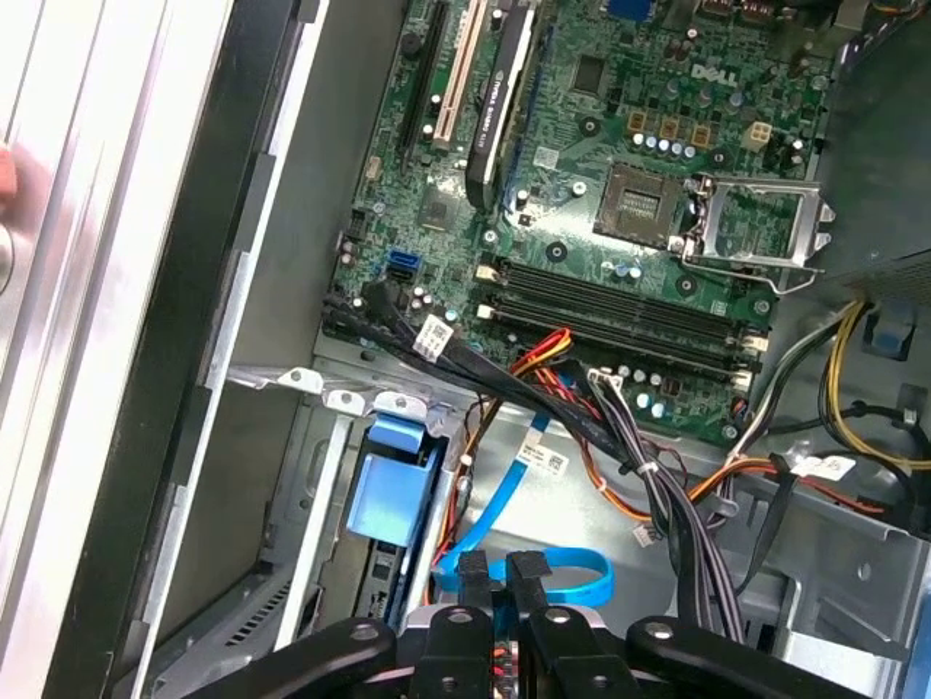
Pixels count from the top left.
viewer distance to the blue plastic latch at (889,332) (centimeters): 32.5
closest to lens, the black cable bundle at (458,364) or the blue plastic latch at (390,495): blue plastic latch
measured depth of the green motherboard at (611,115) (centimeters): 33.0
